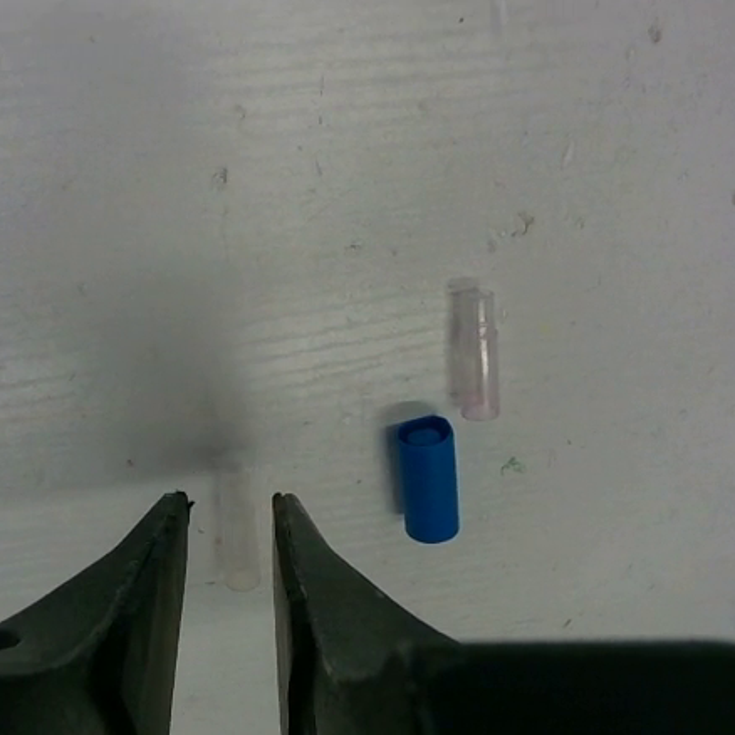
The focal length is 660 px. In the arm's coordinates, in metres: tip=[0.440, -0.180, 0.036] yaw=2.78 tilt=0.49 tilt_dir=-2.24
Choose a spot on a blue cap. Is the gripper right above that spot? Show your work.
Blue cap: pixel (428, 479)
Going straight down, the gripper lands at: (228, 460)
Gap right in the picture: about 0.049 m
Gap up in the picture: about -0.003 m
Picture right, in the arm's axes = (cos(yaw), sin(yaw)) = (cos(2.78), sin(2.78)) = (-0.935, 0.354)
Picture up, in the arm's axes = (-sin(yaw), cos(yaw)) = (-0.354, -0.935)
Move = gap right * picture right + gap up * picture up = 0.049 * (-0.935, 0.354) + (-0.003) * (-0.354, -0.935) = (-0.045, 0.020) m
New position = tip + move = (0.440, -0.180) + (-0.045, 0.020) = (0.395, -0.160) m
Distance to move = sqrt((-0.045)^2 + 0.020^2) = 0.049 m
Lined up (within 0.02 m)? 0.049 >= 0.02, so no
